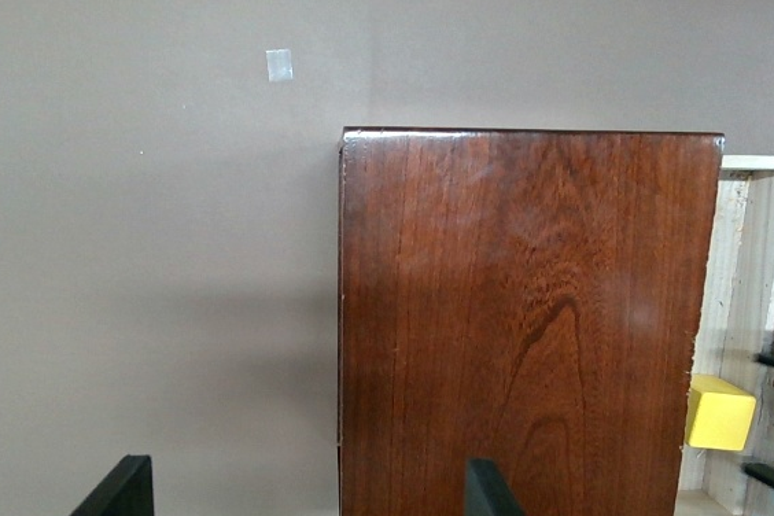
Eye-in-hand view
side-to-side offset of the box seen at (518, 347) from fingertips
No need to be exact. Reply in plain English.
Seen from the wrist camera, the box seen at (518, 347) is offset from the fingertips by 13 centimeters to the right.

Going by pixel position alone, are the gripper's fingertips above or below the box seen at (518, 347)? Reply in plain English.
The gripper's fingertips appear below the box seen at (518, 347) in the picture.

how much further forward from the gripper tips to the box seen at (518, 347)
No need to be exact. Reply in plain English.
Counting only the direction the gripper points, the box seen at (518, 347) is ahead of the jaw tips by 21 centimeters.

